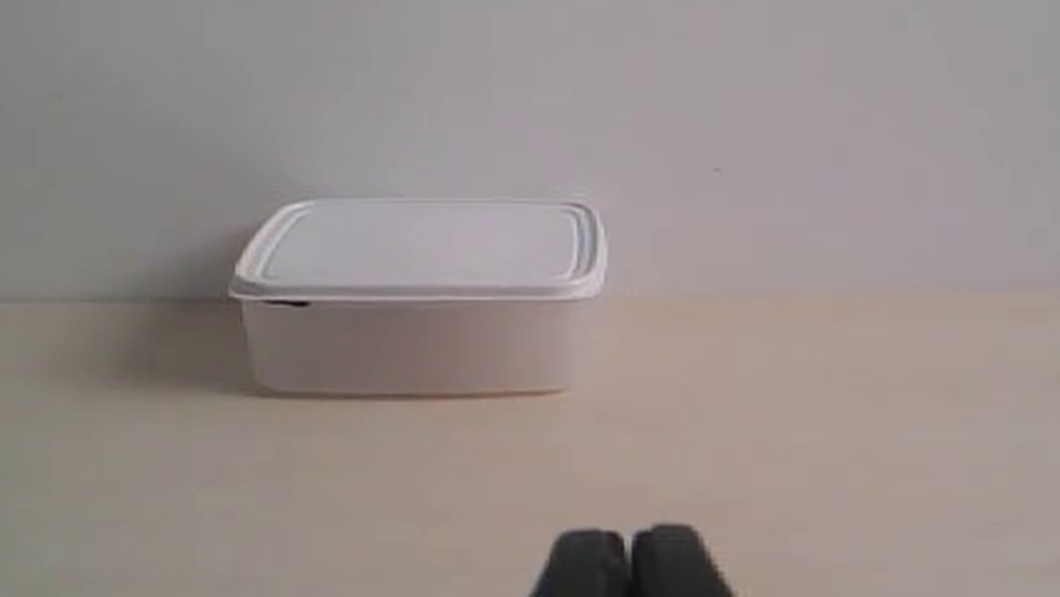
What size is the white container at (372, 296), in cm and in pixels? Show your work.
Physical size ≈ 17.2 cm
Opposite edges: (238, 297), (593, 297)
Size in pixels = 593 - 238 = 355 px
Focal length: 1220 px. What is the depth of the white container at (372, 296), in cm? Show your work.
Distance from the camera = focal length · physical size / size in pixels = 1220 · 17.2 / 355 = 59.1 cm
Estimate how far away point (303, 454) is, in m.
0.571
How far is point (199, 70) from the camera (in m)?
0.679
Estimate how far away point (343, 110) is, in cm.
69.1
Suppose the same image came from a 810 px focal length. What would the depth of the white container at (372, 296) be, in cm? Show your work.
Distance from the camera = focal length · physical size / size in pixels = 810 · 17.2 / 355 = 39.2 cm
